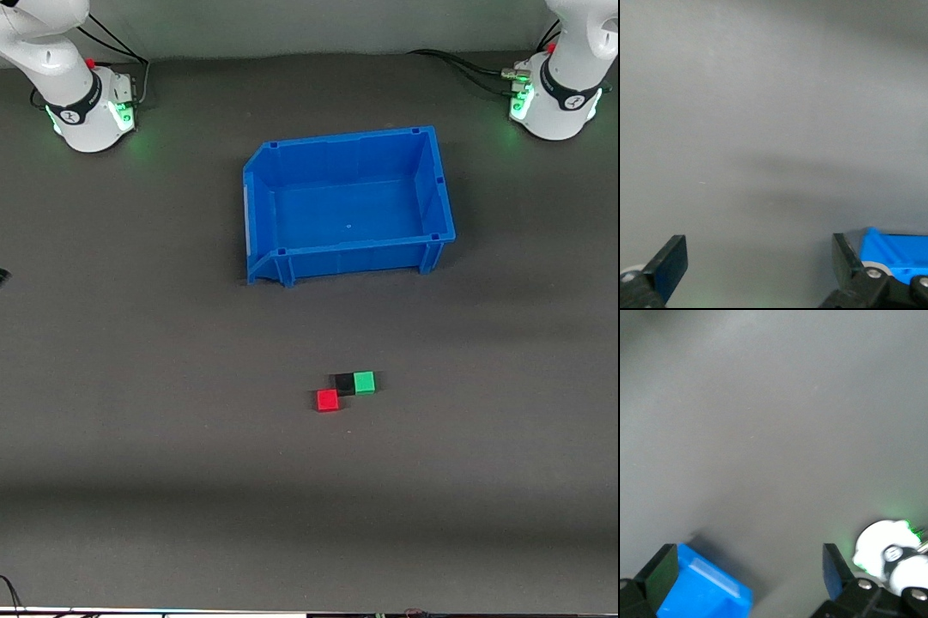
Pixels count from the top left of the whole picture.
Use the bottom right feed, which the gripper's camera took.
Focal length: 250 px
### Less than 20 centimetres from the camera: is that where the spot at pixel (675, 574) is? Return a boolean.
True

### The spot at pixel (799, 378) is it farther from camera than the spot at pixel (868, 502)? Return a boolean.
False

### How much distance separates the camera from the spot at pixel (826, 529)? Round it. Answer in a sentence.
The distance between the lens and the spot at pixel (826, 529) is 72 centimetres.

### Is the spot at pixel (758, 402) less than 30 centimetres from the camera? Return a boolean.
False

### Which is nearer to the camera, would you say: the spot at pixel (735, 604) or the spot at pixel (637, 598)? Answer in a sentence.
Of the spot at pixel (735, 604) and the spot at pixel (637, 598), the shallower in depth is the spot at pixel (637, 598).

